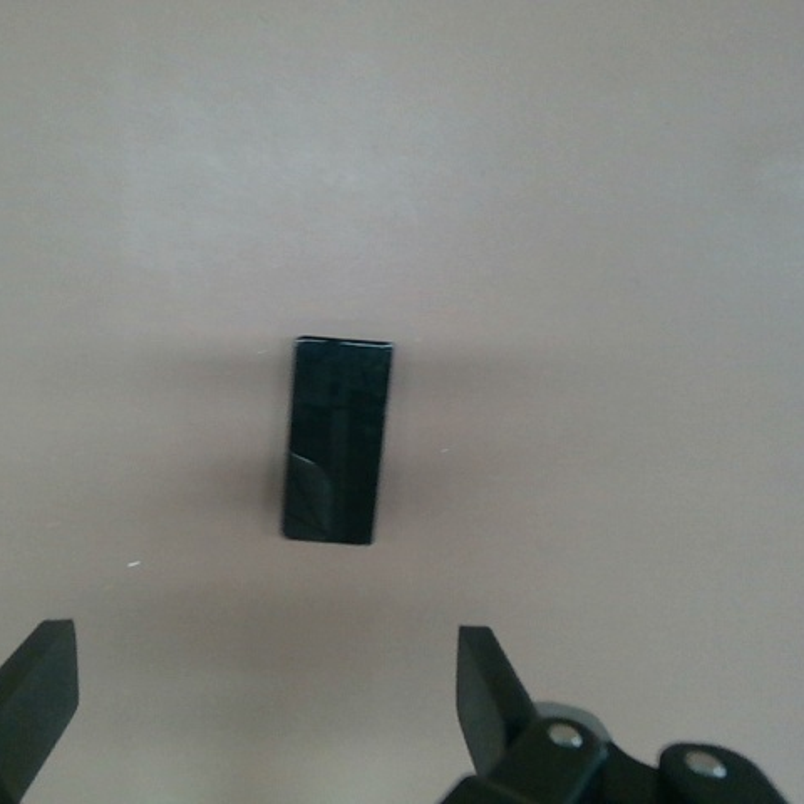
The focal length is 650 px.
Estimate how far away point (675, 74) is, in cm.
43.7
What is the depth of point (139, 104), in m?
0.44
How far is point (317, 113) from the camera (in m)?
0.44
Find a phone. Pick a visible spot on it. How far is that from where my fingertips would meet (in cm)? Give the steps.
Where the fingertips would meet: at (273, 640), depth ≈ 16.4 cm
Phone: at (339, 439), depth ≈ 48.6 cm
Ahead = object depth − fingertip depth = 48.6 − 16.4 = 32.2 cm
Right of the fingertips ≈ 2.8 cm
Down from the fingertips ≈ -3.4 cm
Distance = √(ahead² + right² + down²) = √(32.2² + 2.8² + (-3.4)²) = 32.5 cm
